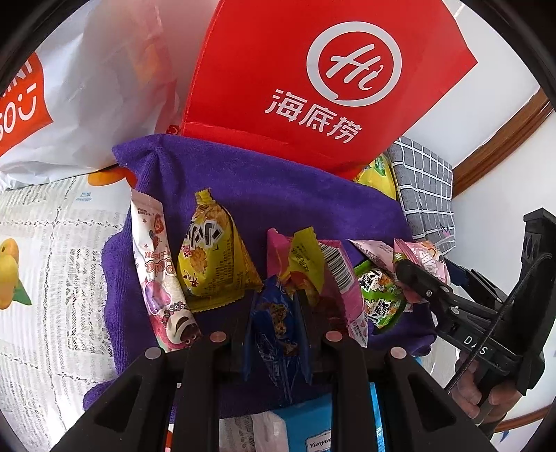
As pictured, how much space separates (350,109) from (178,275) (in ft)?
0.643

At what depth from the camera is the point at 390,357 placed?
6.2 centimetres

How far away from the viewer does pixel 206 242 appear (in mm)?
112

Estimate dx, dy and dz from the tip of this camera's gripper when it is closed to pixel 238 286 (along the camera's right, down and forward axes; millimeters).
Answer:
(-24, -4, 12)

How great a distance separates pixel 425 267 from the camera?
0.511 ft

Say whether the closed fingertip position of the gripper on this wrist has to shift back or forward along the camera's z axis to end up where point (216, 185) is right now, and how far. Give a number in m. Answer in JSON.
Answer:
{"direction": "forward", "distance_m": 0.058}

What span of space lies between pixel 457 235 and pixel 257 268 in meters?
0.667

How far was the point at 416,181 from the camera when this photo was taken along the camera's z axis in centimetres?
31.4

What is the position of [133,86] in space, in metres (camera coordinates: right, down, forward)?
(-0.104, -0.114, 0.099)

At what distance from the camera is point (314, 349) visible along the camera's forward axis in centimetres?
7.2

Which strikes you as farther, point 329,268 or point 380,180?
point 380,180

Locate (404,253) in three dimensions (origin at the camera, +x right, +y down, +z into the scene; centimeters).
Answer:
(11.0, 1.0, 15.6)

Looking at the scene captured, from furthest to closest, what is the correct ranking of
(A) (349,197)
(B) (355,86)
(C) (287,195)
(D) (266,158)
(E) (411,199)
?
1. (E) (411,199)
2. (A) (349,197)
3. (C) (287,195)
4. (D) (266,158)
5. (B) (355,86)

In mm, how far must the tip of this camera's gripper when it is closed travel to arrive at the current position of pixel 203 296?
48

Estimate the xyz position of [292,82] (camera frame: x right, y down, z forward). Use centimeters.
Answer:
(1.3, -12.4, 13.2)

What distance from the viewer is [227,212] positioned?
0.112 metres

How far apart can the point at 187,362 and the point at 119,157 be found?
16.0 cm

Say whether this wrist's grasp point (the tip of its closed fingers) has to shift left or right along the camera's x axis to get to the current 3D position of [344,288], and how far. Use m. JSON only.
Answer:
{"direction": "right", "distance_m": 0.041}

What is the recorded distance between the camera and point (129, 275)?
103mm

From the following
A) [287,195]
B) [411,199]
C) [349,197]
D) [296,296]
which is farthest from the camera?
[411,199]

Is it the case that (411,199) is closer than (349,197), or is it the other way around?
(349,197)

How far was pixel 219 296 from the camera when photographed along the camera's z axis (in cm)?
14.2

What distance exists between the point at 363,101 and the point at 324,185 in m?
0.107

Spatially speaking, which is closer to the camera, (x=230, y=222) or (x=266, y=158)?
(x=230, y=222)

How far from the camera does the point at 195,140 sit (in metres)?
0.163

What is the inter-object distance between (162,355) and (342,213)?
0.244m

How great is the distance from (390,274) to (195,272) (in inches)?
6.77
